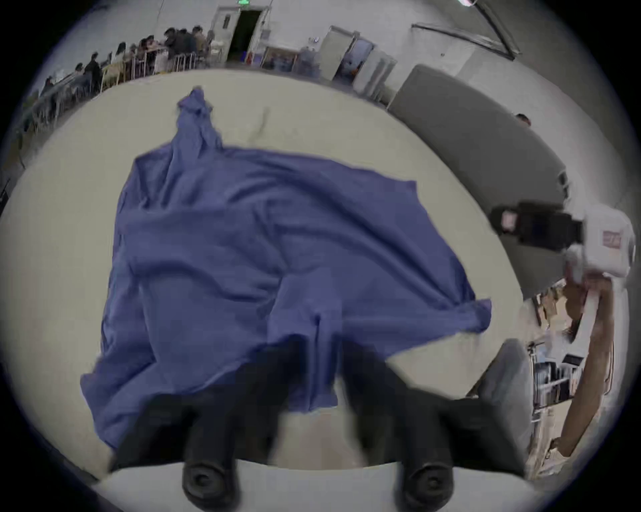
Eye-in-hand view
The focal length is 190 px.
(1) Please tell me the depth of point [382, 166] as seen from the camera.
(A) 28.2 inches
(B) 93.1 inches
(C) 51.2 inches
(D) 15.5 inches
Solution: D
(2) Tell me how far into the scene point [368, 92] sits, measured from the camera.
(A) 180.7 inches
(B) 93.3 inches
Solution: A
(3) What's the camera depth reading for point [357, 162]?
(A) 13.9 inches
(B) 8.5 inches
Solution: A
(4) Checking: how far is point [415, 117] from point [382, 166]?
(A) 37.9 inches
(B) 21.3 inches
Solution: A
(5) Is point [415, 117] farther from the camera than point [380, 143]?
(A) No
(B) Yes
Solution: B
